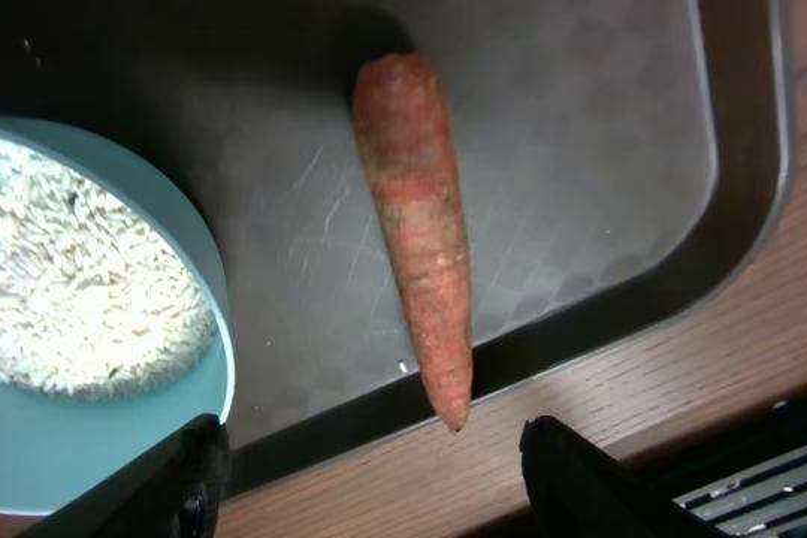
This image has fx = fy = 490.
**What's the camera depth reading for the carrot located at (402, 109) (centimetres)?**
Approximately 11.8 cm

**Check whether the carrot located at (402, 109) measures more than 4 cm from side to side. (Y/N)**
N

